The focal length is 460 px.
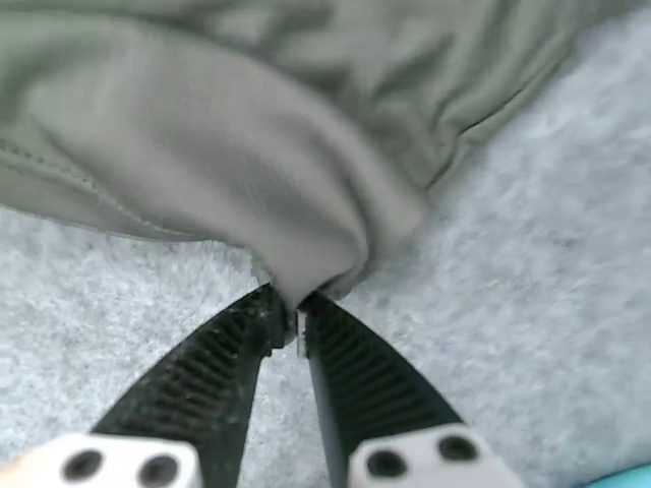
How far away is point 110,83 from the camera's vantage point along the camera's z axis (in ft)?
0.410

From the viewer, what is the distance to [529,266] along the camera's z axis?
6.50 inches

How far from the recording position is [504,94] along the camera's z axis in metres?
0.138

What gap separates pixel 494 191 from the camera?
0.156 meters

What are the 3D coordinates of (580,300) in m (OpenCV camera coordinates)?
(0.095, 0.023, 0.170)

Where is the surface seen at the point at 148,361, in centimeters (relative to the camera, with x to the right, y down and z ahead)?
(-6.2, 4.4, 16.7)

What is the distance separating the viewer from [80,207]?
13.7cm

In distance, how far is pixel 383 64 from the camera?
0.136 meters

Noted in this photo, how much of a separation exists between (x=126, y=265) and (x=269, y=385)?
0.067 meters

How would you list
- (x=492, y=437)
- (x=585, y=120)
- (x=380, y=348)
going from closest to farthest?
(x=380, y=348) < (x=585, y=120) < (x=492, y=437)

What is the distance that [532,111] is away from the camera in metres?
0.147

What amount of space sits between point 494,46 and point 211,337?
11.2cm

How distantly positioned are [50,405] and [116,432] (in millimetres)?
113

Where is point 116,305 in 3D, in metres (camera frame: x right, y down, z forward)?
(-0.070, 0.023, 0.160)

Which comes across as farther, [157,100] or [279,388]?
[279,388]

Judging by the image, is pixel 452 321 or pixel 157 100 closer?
pixel 157 100

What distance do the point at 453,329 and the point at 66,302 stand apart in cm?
13.7

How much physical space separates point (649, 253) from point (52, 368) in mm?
216

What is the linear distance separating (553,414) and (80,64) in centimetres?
20.6

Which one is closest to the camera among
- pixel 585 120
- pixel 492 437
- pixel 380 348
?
pixel 380 348

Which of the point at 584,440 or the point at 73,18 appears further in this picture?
the point at 584,440

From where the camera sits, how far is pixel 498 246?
162mm

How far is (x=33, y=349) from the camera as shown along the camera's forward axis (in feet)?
0.534
